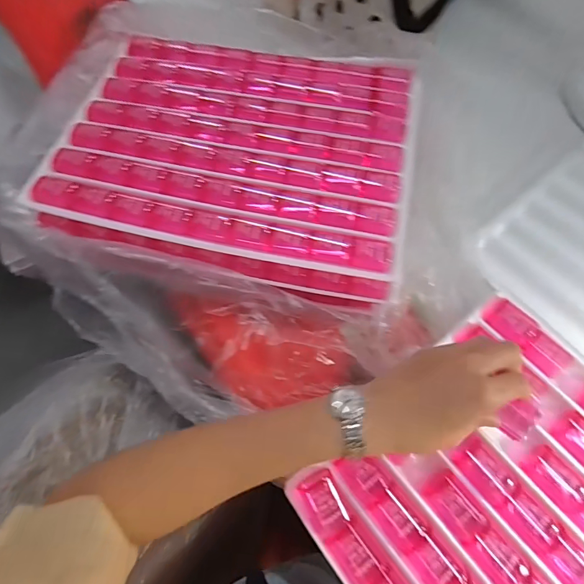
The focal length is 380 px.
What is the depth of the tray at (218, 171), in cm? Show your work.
Edge pixels: (29, 183), (401, 228)
Real size: about 42.0 cm
Apparent size = sqrt((401 - 29)^2 + (228 - 183)^2) = 375 px
Depth = focal length * real size / apparent size = 380 * 42.0 / 375 = 42.6 cm
